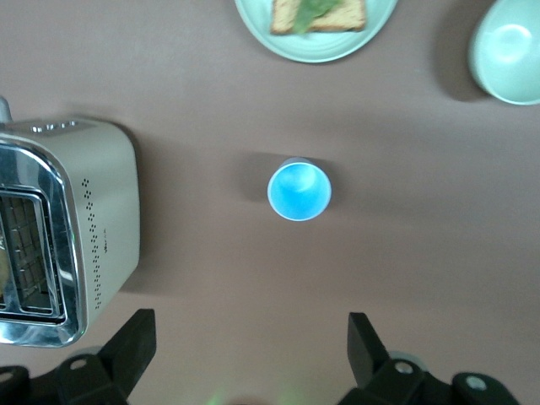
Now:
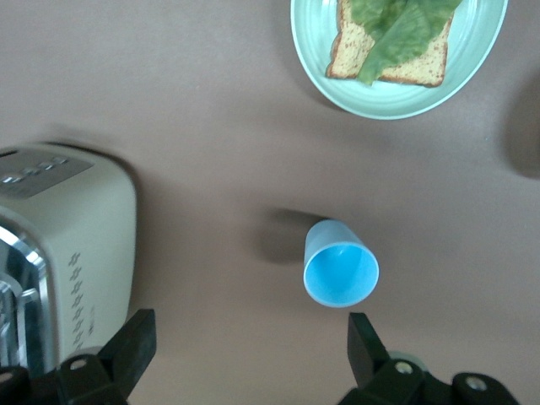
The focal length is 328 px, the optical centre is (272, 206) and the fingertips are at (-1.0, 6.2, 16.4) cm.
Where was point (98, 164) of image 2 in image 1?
[101, 126]
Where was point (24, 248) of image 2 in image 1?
[49, 169]
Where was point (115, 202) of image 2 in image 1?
[117, 152]
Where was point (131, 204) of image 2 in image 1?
[131, 156]
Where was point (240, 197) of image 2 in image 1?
[218, 146]
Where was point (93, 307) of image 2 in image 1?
[105, 229]
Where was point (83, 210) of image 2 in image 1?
[91, 151]
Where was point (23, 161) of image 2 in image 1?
[44, 122]
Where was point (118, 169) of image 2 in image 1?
[118, 130]
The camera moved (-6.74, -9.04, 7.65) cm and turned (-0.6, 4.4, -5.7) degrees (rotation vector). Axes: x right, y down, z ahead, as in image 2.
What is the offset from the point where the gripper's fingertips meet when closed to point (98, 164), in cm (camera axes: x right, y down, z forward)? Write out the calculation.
Match in image 1: (101, 126)
Lens distortion: small
Without the rotation = (101, 126) rotated by (0.6, -4.4, 5.7) degrees = (77, 100)
Parallax in y = 100 - 164 = -64 px
Pixels from centre = 100 - 206 = -106 px
Depth = (focal length * move down - pixels from centre * move ahead) / parallax = (328 * (-9.04) - (-106) * 7.65) / (-64) = (-2965.12 - (-810.9)) / (-64) = -2154.22 / (-64) = 33.7 cm
Right of the camera ~ -18.0 cm
Down from the camera ~ -4.4 cm
Offset = (right, down, depth) - fingertips = (-18.0, -4.4, 33.7) - (-1.0, 6.2, 16.4) = (-17.0, -10.6, 17.3) cm
Is that point where the fingertips would close? no
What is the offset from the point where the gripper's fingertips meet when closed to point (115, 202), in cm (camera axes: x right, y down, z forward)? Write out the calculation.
Match in image 1: (117, 152)
Lens distortion: small
Without the rotation = (117, 152) rotated by (0.6, -4.4, 5.7) degrees = (91, 129)
Parallax in y = 129 - 202 = -73 px
Pixels from centre = 129 - 206 = -77 px
Depth = (focal length * move down - pixels from centre * move ahead) / parallax = (328 * (-9.04) - (-77) * 7.65) / (-73) = (-2965.12 - (-589.05)) / (-73) = -2376.07 / (-73) = 32.5 cm
Right of the camera ~ -15.8 cm
Down from the camera ~ -0.4 cm
Offset = (right, down, depth) - fingertips = (-15.8, -0.4, 32.5) - (-1.0, 6.2, 16.4) = (-14.8, -6.6, 16.1) cm
Is that point where the fingertips would close? no
